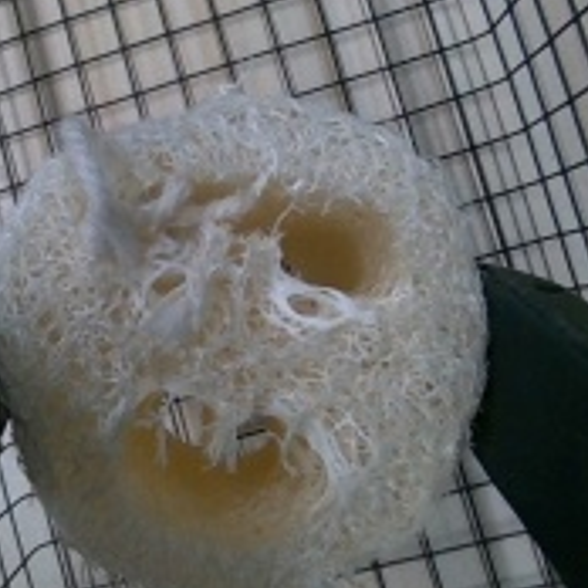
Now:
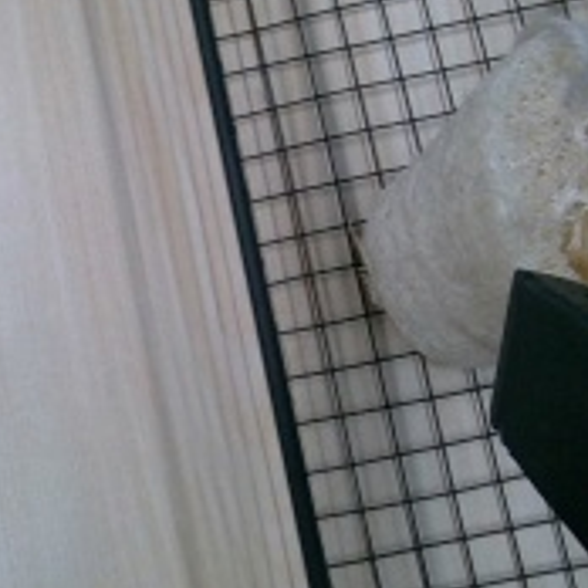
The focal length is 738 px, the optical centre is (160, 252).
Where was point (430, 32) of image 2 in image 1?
[182, 82]
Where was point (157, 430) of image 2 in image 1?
out of view
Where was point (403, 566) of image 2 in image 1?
out of view
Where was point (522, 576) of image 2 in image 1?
out of view
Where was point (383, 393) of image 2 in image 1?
hidden
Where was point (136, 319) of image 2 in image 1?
out of view
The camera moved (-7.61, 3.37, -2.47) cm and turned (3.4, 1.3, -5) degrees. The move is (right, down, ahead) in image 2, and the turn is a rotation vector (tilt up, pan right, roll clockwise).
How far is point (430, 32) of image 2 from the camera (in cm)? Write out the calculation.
In image 1: (182, 82)
Lens distortion: small
Without the rotation = (182, 82) rotated by (-3.4, -1.3, 5) degrees = (178, 129)
Parallax in x = 178 - 430 = -252 px
Pixels from centre = 178 - 160 = 18 px
Depth = (focal length · move right - pixels from centre · move ahead) / parallax = (738 · (-7.61) - 18 · (-2.47)) / (-252) = (-5616.18 - (-44.46)) / (-252) = -5571.72 / (-252) = 22.1 cm
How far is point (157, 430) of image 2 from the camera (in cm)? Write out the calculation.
In image 1: out of view, so can't triangulate
Depth ≈ 21.5 cm
